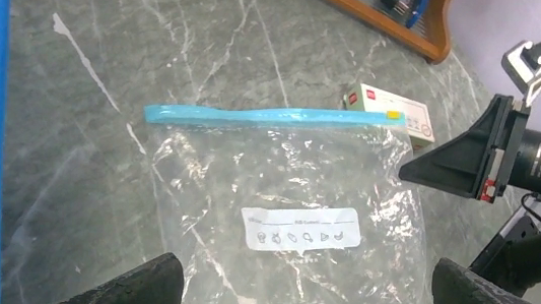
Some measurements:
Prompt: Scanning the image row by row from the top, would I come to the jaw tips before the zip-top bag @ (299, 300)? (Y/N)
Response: Y.

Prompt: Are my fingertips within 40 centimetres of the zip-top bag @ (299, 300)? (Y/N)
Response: Y.

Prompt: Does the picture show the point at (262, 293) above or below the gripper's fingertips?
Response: Below.

